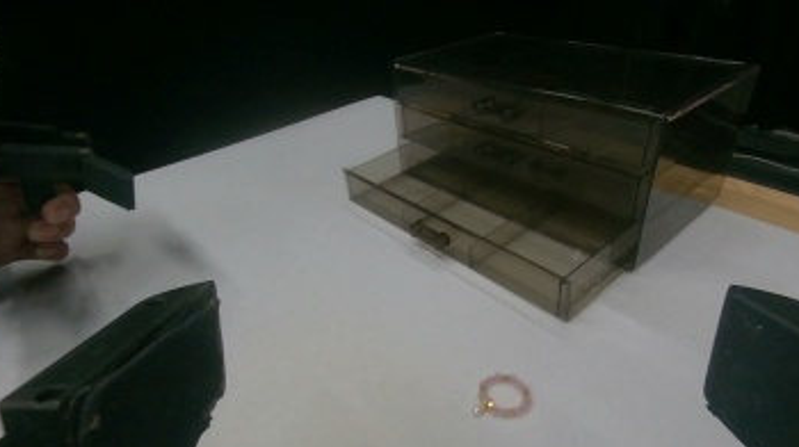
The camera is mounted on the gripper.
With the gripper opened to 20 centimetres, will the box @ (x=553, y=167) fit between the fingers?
Nope
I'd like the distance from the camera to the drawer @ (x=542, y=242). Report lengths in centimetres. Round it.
36
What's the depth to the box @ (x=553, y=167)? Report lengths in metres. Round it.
0.34
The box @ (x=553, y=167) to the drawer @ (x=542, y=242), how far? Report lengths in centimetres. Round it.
6
